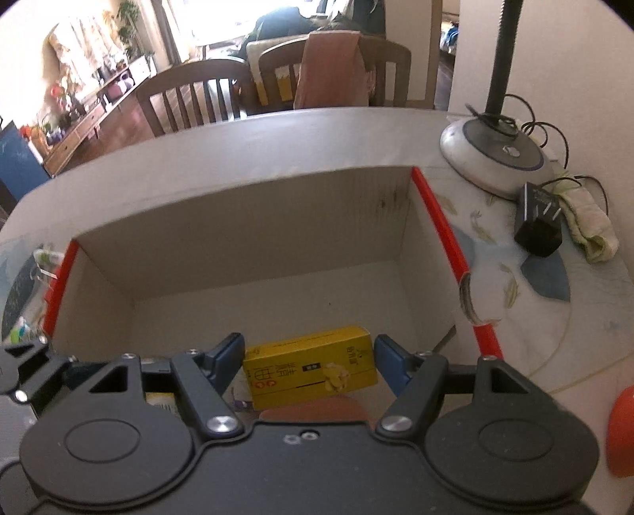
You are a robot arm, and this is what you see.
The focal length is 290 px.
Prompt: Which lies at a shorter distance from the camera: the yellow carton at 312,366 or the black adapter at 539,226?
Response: yellow carton

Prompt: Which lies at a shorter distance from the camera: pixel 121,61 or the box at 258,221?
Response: box at 258,221

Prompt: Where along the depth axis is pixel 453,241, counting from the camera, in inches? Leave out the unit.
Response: 5.6

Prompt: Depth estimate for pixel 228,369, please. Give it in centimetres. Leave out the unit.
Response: 11.0

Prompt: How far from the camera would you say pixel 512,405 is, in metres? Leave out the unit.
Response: 0.055

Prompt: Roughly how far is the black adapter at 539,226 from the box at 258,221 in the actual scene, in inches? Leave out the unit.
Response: 10.1

